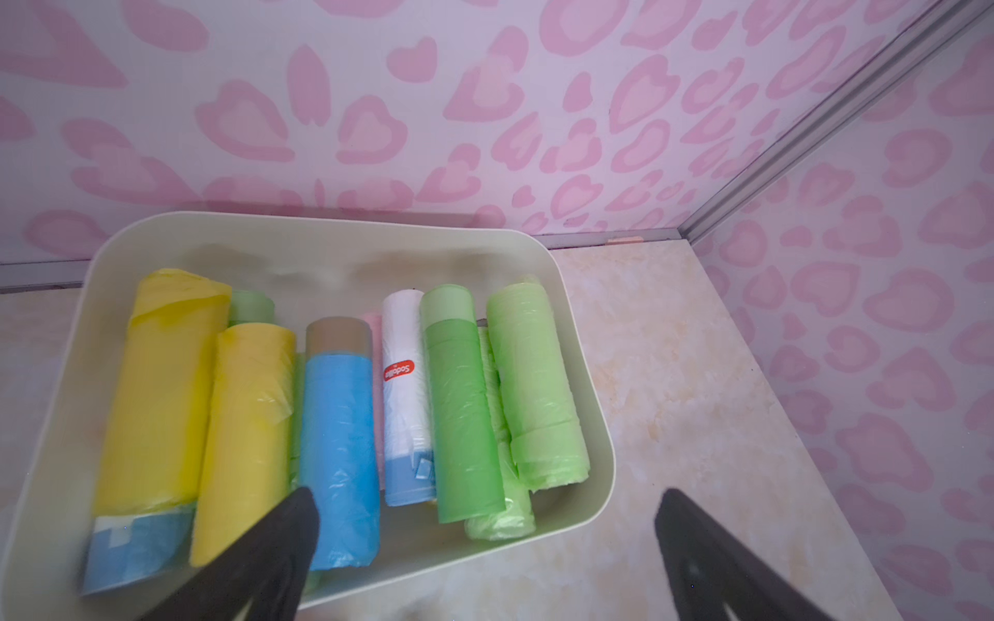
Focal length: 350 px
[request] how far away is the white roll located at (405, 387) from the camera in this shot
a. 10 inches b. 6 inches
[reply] a
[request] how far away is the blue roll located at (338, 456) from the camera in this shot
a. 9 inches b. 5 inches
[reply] a
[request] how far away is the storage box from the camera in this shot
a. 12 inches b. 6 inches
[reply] a
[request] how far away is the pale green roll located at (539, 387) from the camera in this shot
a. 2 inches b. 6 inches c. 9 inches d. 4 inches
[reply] c
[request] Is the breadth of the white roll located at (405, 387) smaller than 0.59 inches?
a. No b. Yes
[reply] a
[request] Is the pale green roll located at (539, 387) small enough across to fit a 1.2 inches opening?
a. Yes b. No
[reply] b
